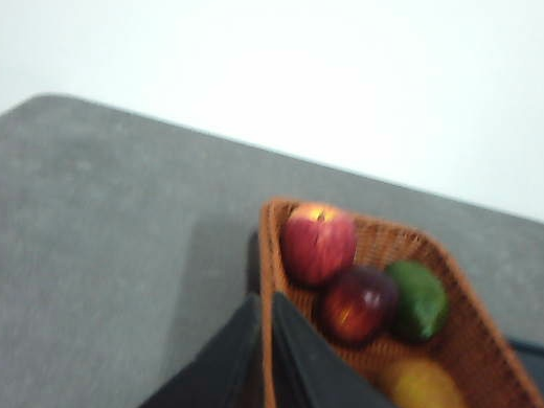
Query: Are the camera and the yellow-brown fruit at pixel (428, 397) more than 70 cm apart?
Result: no
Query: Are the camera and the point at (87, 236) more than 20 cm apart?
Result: yes
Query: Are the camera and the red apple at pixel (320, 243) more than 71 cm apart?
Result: no
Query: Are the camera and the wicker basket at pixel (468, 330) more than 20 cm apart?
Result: yes
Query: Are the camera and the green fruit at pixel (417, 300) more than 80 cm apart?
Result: no
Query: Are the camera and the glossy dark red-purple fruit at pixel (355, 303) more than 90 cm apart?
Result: no
